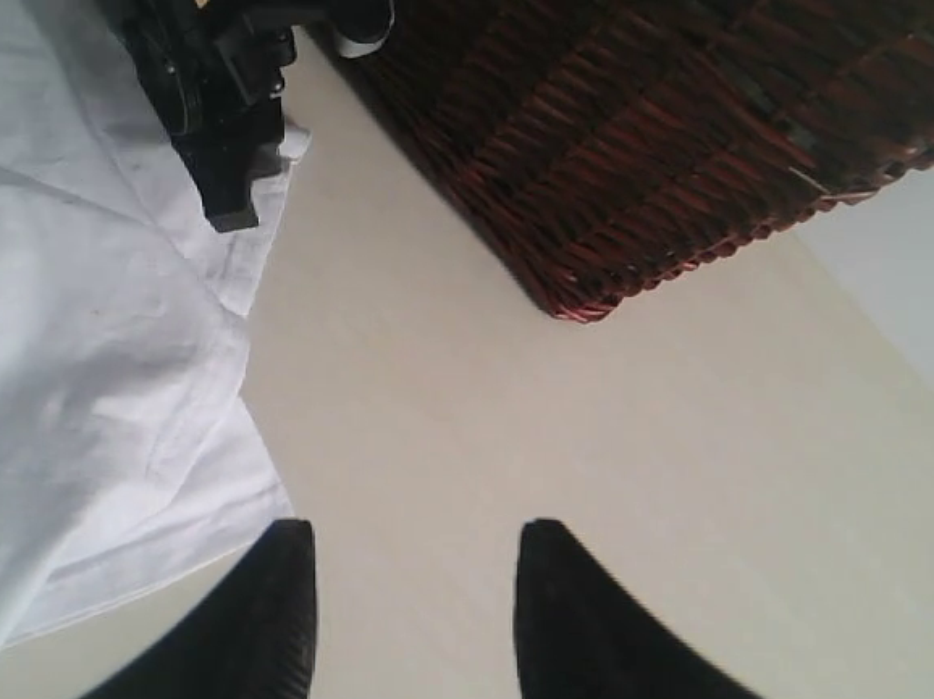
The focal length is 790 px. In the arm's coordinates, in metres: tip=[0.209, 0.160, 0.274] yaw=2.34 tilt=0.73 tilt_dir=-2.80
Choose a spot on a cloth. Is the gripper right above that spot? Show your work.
Cloth: at (78, 435)
Where the gripper would land: (185, 586)
Offset right in the image ≈ -0.055 m
Offset up in the image ≈ 0.063 m
Image right, in the arm's axes = (cos(yaw), sin(yaw)) = (cos(2.34), sin(2.34)) = (-0.696, 0.718)
Image up, in the arm's axes = (-sin(yaw), cos(yaw)) = (-0.718, -0.696)
Move = offset right × image right + offset up × image up = -0.055 × (-0.696, 0.718) + 0.063 × (-0.718, -0.696) = (-0.007, -0.083) m
Goal = tip + move = (0.209, 0.160) + (-0.007, -0.083) = (0.202, 0.077) m
Distance to move = √((-0.007)² + (-0.083)²) = 0.083 m
Lined up (within 0.02 m)? 0.083 ≥ 0.02, so no
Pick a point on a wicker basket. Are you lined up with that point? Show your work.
Wicker basket: at (619, 141)
Where the gripper would land: (185, 586)
Offset right in the image ≈ 0.171 m
Offset up in the image ≈ 0.209 m
Image right, in the arm's axes = (cos(yaw), sin(yaw)) = (cos(2.34), sin(2.34)) = (-0.696, 0.718)
Image up, in the arm's axes = (-sin(yaw), cos(yaw)) = (-0.718, -0.696)
Move = offset right × image right + offset up × image up = 0.171 × (-0.696, 0.718) + 0.209 × (-0.718, -0.696) = (-0.269, -0.023) m
Goal = tip + move = (0.209, 0.160) + (-0.269, -0.023) = (-0.060, 0.137) m
Distance to move = √((-0.269)² + (-0.023)²) = 0.270 m
Lined up (within 0.02 m)? 0.270 ≥ 0.02, so no
